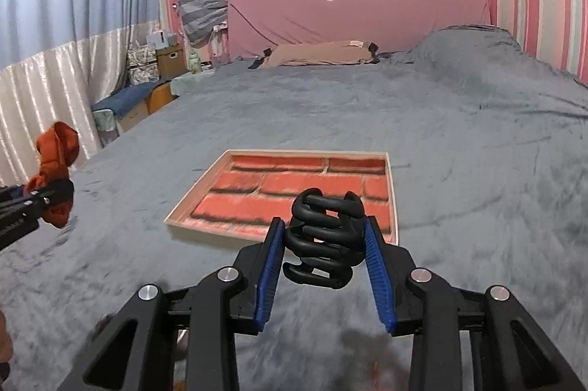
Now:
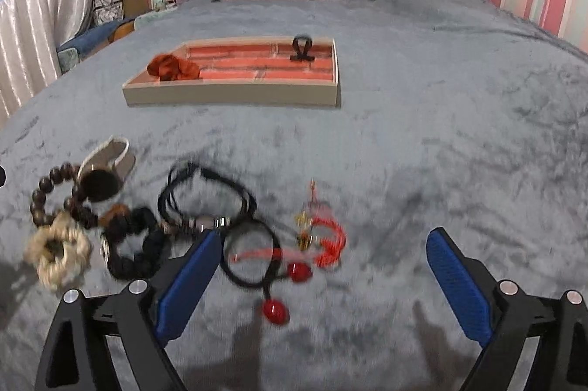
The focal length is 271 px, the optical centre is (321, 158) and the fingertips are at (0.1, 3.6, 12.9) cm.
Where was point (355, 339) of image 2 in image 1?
out of view
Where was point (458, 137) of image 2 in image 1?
[512, 284]
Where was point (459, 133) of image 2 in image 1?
[513, 279]
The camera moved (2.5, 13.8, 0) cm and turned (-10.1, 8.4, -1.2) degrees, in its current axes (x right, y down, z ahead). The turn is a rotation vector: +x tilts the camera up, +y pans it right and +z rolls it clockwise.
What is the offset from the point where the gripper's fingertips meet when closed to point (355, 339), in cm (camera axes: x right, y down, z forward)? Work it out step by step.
Match in image 1: out of view, so can't triangulate
Estimated depth ≈ 13.6 cm
Right of the camera ≈ 2.1 cm
Down from the camera ≈ 11.0 cm
From the fingertips = (right, down, depth) − fingertips = (2.1, 11.0, 13.6) − (0.1, 3.6, 12.9) = (2.0, 7.4, 0.7) cm
Would closing now pinch that exact spot? no
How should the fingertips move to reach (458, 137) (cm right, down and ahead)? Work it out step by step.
Match in image 1: (512, 284)
Lens distortion: too large to triangulate
Estimated depth ≈ 30.1 cm
Right of the camera ≈ 16.9 cm
Down from the camera ≈ -2.6 cm
From the fingertips = (right, down, depth) − fingertips = (16.9, -2.6, 30.1) − (0.1, 3.6, 12.9) = (16.8, -6.2, 17.2) cm
Would closing now pinch that exact spot? no
